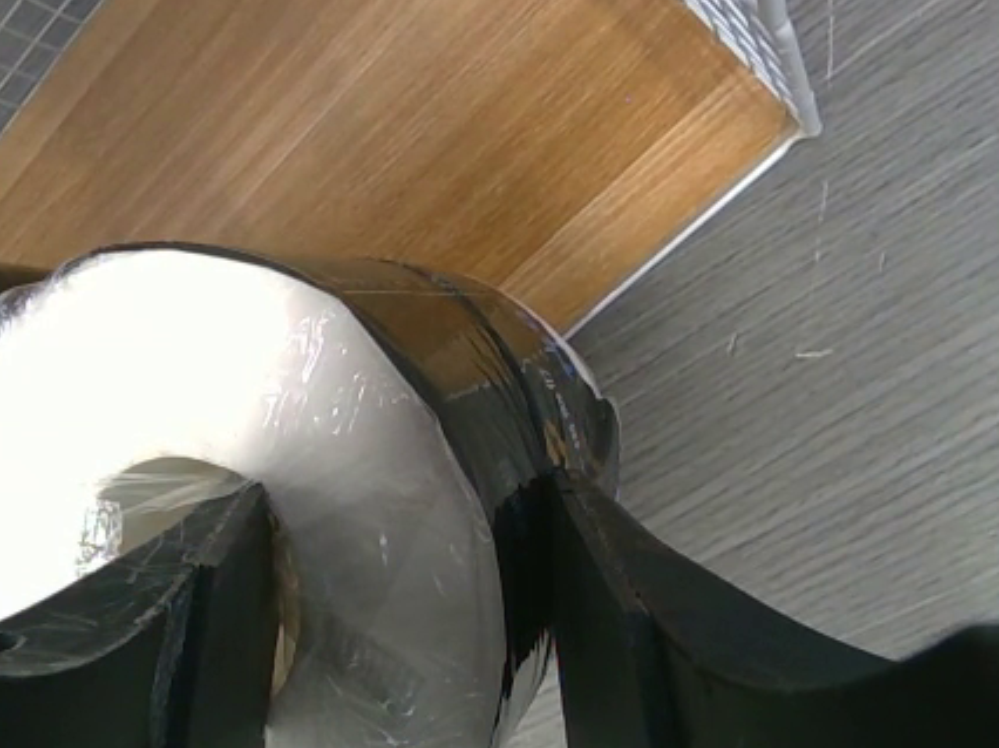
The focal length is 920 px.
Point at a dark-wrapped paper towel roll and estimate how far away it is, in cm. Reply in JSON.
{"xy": [399, 406], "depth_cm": 11.8}
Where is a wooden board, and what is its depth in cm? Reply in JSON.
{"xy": [383, 43], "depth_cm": 26.3}
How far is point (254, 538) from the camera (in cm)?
11.5
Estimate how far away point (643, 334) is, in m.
0.24
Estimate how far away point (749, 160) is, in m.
0.22
